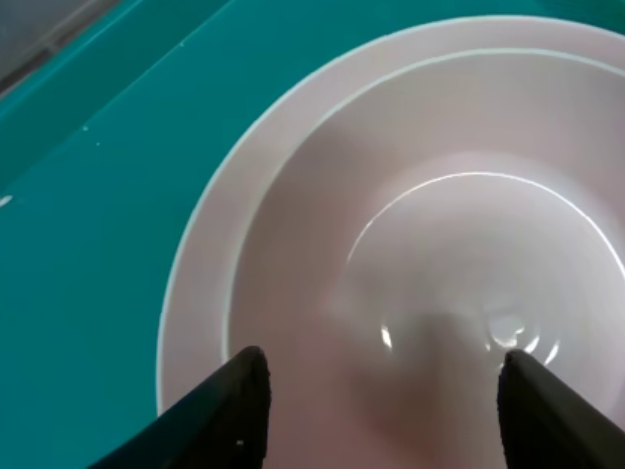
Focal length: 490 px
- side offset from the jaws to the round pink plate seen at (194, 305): 0.052 m to the left
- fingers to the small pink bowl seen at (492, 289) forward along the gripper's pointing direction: 0.050 m
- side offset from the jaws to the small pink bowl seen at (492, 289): 0.033 m to the right
